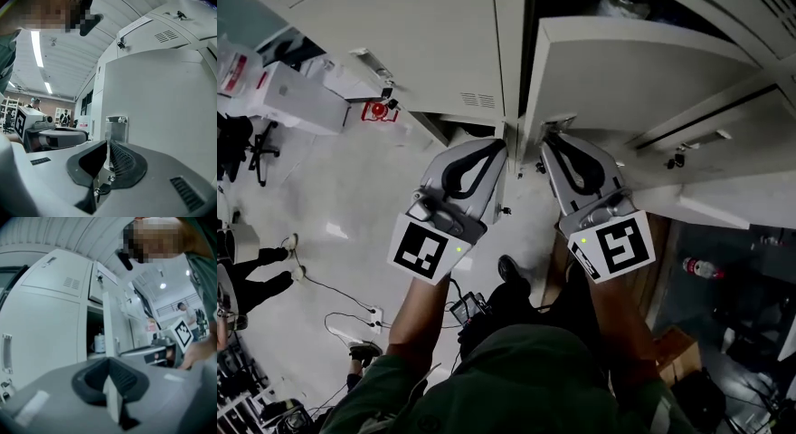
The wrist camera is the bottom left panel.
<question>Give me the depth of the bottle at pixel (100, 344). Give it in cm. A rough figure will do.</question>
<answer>I'd say 34 cm.</answer>
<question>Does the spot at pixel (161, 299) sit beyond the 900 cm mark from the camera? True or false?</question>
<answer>false</answer>
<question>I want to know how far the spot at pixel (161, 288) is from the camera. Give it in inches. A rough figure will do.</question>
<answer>It's about 174 in away.</answer>
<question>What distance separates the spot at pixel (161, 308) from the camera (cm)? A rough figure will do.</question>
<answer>The depth is 505 cm.</answer>
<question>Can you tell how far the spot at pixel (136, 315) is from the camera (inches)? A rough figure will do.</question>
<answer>The spot at pixel (136, 315) sits about 21 in away.</answer>
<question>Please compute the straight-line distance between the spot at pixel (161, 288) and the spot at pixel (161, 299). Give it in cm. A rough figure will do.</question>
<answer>Just about 118 cm.</answer>
